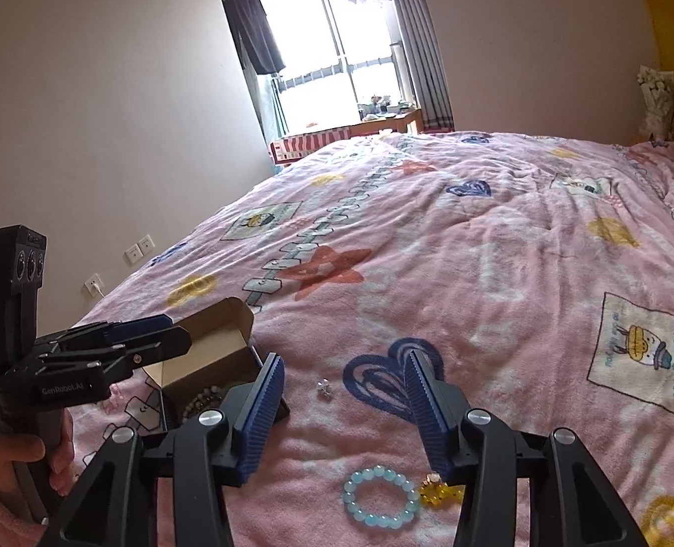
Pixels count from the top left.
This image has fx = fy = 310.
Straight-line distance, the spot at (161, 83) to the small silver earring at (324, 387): 1900 millimeters.
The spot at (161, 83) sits 1332 millimeters from the camera.
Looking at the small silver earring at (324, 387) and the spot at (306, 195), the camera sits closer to the small silver earring at (324, 387).
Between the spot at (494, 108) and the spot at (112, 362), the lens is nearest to the spot at (112, 362).
